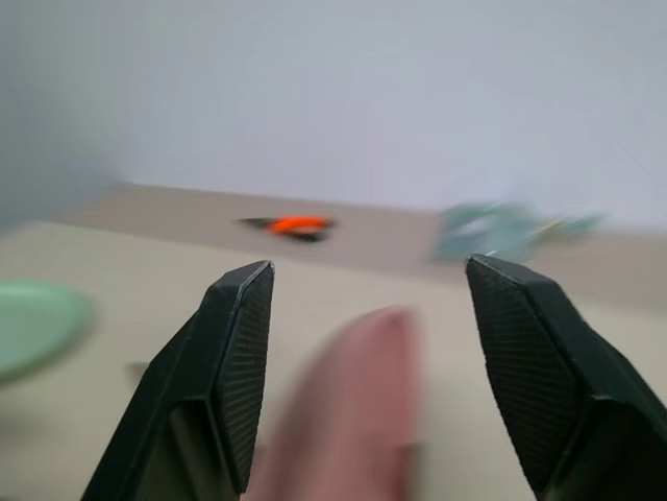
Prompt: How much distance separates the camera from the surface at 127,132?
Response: 80.8 centimeters.

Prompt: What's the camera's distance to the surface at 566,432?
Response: 6.1 centimeters.

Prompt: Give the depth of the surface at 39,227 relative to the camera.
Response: 72.6 centimeters.

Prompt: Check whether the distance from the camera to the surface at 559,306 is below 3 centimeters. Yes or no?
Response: No.

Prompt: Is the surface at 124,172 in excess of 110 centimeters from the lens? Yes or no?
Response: No.

